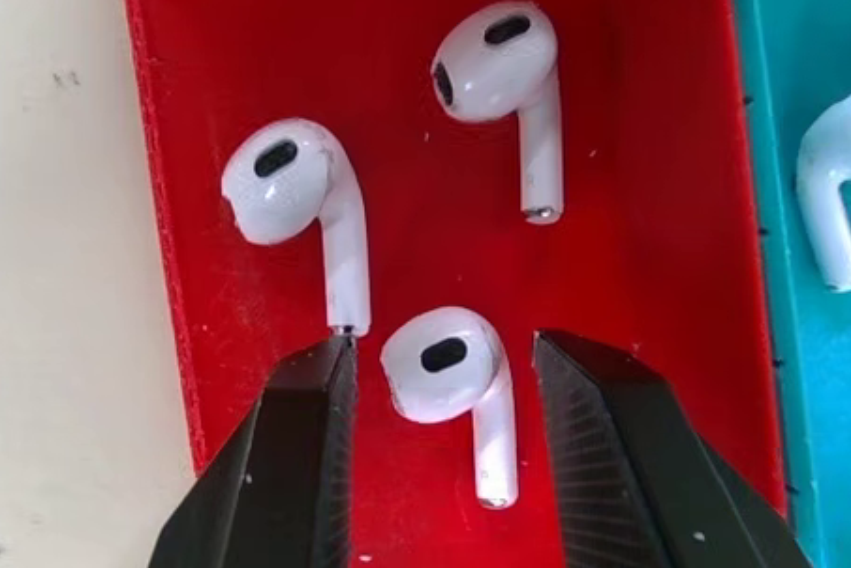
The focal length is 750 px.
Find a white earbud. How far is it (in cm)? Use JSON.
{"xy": [288, 179], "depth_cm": 11.3}
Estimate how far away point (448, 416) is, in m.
0.119
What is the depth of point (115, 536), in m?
0.124
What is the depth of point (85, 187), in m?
0.121
